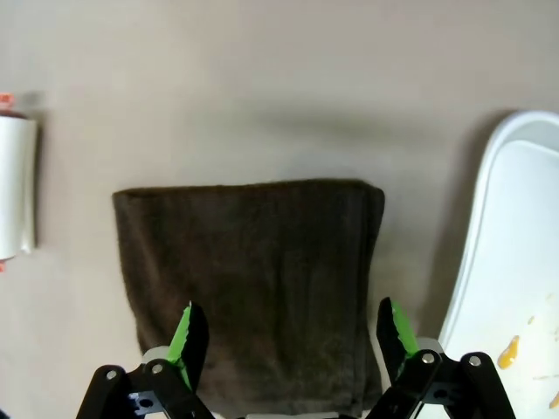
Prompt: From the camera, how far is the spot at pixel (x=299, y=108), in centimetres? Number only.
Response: 17

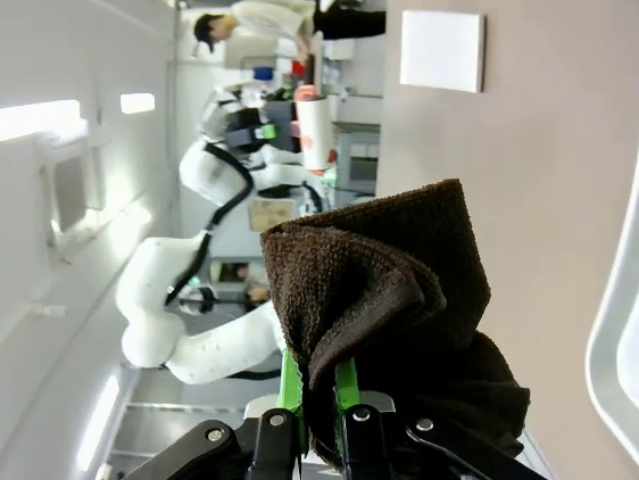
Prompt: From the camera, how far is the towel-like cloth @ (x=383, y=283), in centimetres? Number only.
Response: 12

